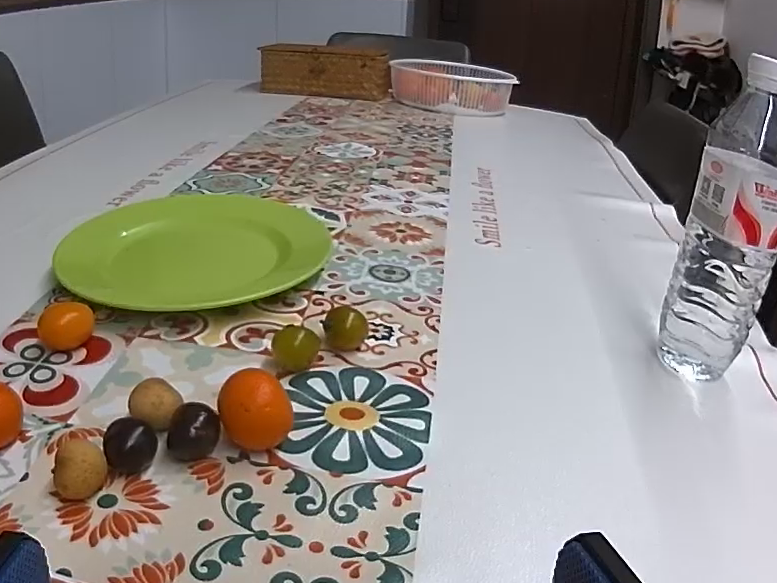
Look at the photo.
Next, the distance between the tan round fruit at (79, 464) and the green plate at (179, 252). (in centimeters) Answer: Straight line: 26.8 cm.
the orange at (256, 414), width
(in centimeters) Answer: I'd say 3.4 cm.
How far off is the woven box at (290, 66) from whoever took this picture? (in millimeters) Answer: It's roughly 1160 mm from the lens.
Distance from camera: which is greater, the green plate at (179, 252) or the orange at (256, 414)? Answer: The green plate is further.
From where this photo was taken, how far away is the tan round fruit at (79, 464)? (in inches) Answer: I'd estimate 10.4 in.
